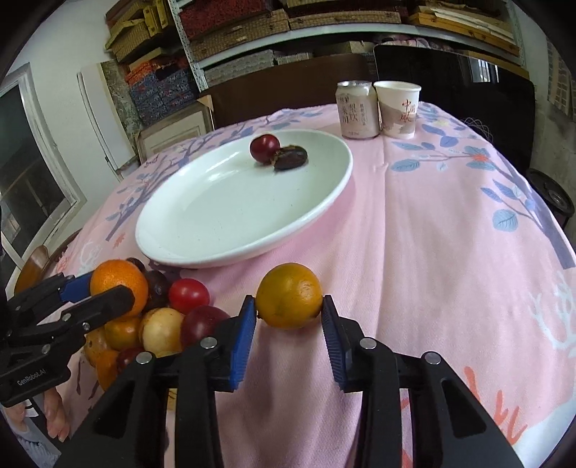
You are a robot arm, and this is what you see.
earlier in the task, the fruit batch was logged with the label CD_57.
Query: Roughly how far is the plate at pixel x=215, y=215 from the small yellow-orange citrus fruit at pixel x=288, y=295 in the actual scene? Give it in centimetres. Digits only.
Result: 16
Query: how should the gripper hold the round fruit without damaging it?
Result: gently, with a light even squeeze
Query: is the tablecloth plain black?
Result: no, it's a pinkish cloth with a leafy pattern.
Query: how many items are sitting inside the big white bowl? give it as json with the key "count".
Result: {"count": 2}
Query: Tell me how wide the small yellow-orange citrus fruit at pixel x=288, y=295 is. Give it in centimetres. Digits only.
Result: 4
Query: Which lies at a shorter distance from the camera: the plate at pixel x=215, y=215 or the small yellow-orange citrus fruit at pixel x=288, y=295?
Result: small yellow-orange citrus fruit
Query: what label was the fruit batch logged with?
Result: the fruit batch was logged with the label CD_57.
